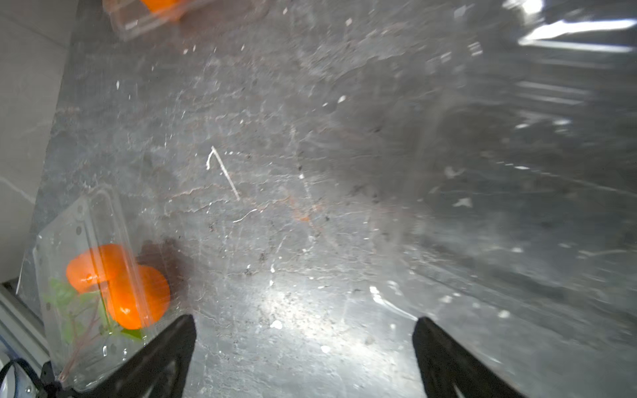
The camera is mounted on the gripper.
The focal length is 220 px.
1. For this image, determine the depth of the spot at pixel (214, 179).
Roughly 25.8 cm.
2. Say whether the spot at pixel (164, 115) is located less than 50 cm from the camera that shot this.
Yes.
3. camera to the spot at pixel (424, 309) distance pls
Roughly 18.4 cm.
